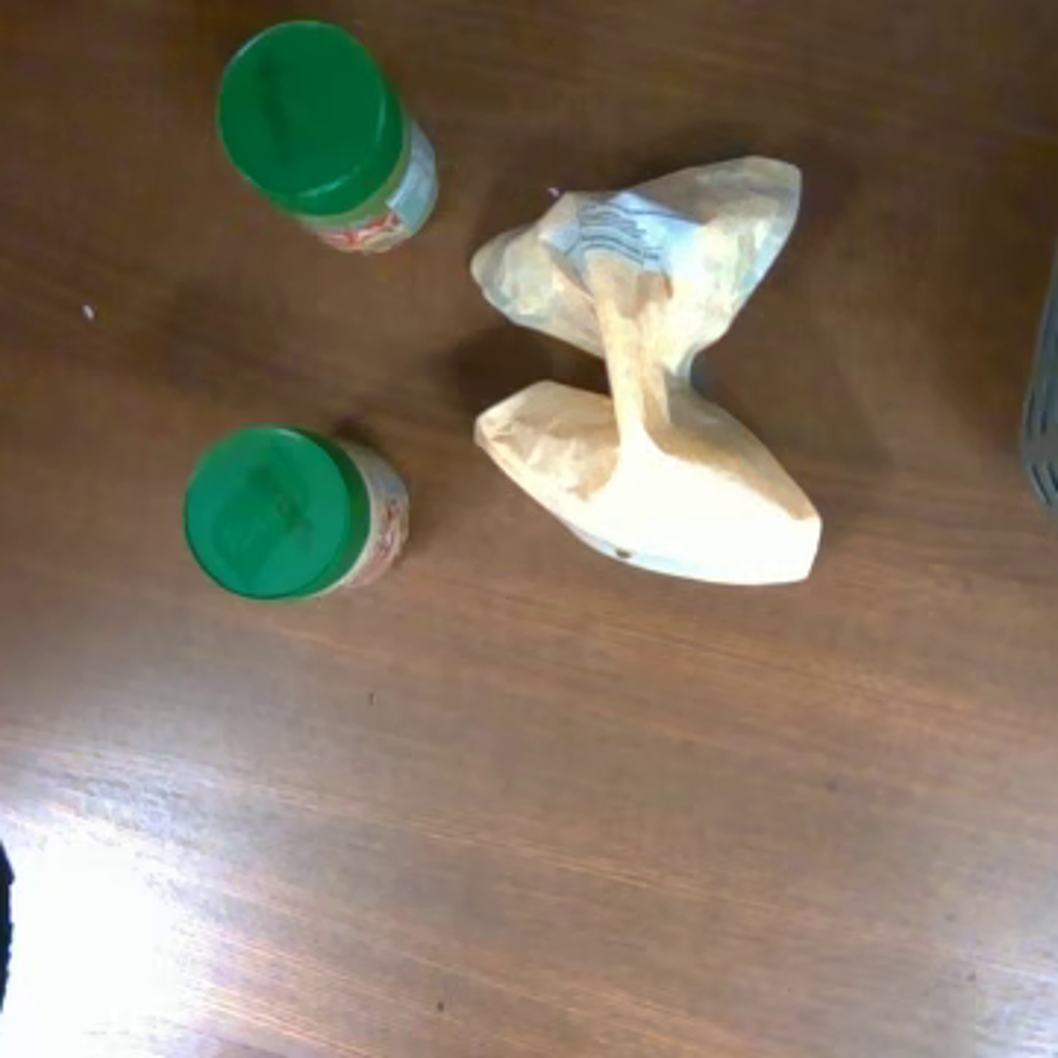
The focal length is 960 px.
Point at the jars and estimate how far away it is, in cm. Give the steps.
Location: (312, 133)
Endpoints: (254, 188), (399, 92)
Size in the image = √((399 − 254)² + (188 − 92)²) = 174 px
Real size ≈ 6.5 cm
Depth = focal length × real size / size in the image = 960 × 6.5 / 174 = 35.9 cm
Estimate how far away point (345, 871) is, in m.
0.44
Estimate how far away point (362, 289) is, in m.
0.44
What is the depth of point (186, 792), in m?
0.45
